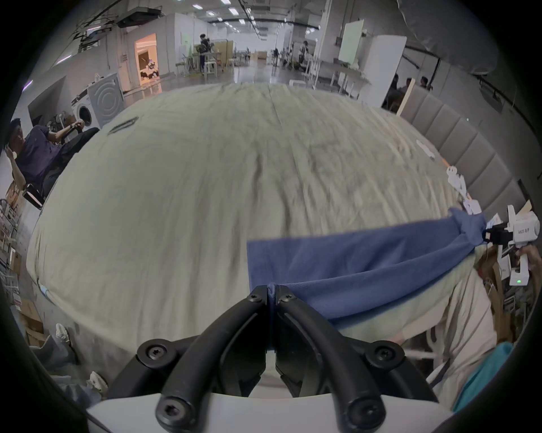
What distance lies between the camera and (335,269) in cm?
18.2

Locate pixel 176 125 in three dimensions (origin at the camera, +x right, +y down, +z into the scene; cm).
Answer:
(-27.0, -26.2, 35.6)

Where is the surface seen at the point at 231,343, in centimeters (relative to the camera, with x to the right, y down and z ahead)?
(-1.7, 5.3, 5.3)

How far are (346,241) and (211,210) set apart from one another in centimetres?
19.1

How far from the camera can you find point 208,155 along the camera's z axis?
28.1 centimetres

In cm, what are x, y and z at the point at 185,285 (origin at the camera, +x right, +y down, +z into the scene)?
(-9.7, 7.8, 15.5)

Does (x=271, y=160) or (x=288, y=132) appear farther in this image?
(x=288, y=132)

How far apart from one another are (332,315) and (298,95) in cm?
81.5

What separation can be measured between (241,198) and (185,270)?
12.5cm

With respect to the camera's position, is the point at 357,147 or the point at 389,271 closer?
the point at 389,271

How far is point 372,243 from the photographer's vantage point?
202 millimetres

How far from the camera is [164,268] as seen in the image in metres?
0.161

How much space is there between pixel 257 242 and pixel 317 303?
10.1cm

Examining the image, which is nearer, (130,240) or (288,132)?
(130,240)

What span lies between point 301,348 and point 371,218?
0.788 ft

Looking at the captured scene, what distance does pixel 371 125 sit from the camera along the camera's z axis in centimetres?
51.6

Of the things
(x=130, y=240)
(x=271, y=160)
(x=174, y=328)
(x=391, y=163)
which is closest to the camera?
(x=174, y=328)

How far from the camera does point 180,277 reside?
0.522ft

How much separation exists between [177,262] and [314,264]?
0.543ft

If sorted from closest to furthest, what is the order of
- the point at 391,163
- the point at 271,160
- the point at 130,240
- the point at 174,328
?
the point at 174,328 < the point at 130,240 < the point at 271,160 < the point at 391,163

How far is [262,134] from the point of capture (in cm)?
33.8

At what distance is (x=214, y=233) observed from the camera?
0.195 m

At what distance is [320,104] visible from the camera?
556 mm
